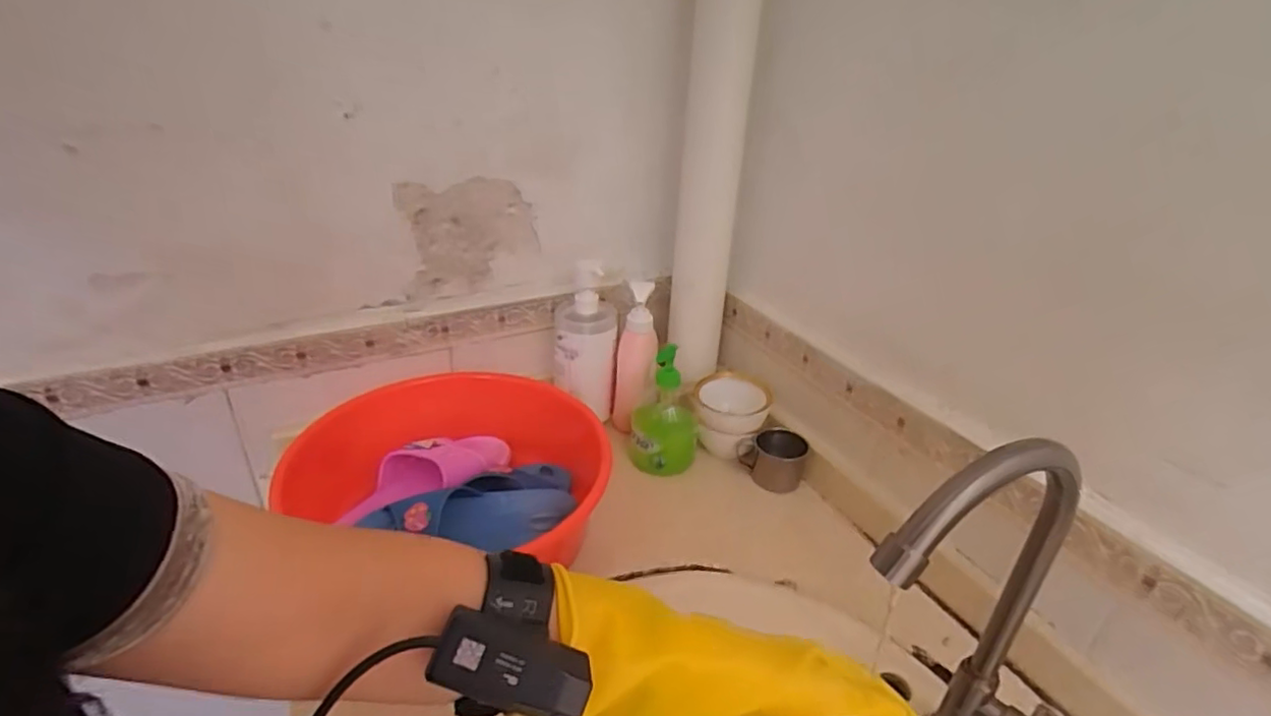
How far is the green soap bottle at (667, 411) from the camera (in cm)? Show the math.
Edges: (673, 344), (661, 476)
Actual size ≈ 16.9 cm
Apparent size = sqrt((673 - 661)^2 + (476 - 344)^2) = 133 px
Focal length ≈ 630 px
Distance from the camera = focal length * actual size / apparent size = 630 * 16.9 / 133 = 80.1 cm
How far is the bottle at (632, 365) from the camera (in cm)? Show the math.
Edges: (649, 281), (624, 432)
Actual size ≈ 19.8 cm
Apparent size = sqrt((649 - 624)^2 + (432 - 281)^2) = 153 px
Distance from the camera = focal length * actual size / apparent size = 630 * 19.8 / 153 = 81.5 cm
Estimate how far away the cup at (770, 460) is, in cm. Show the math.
Edges: (738, 457), (807, 457)
Actual size ≈ 8.6 cm
Apparent size = 807 - 738 = 69 px
Distance from the camera = focal length * actual size / apparent size = 630 * 8.6 / 69 = 78.5 cm
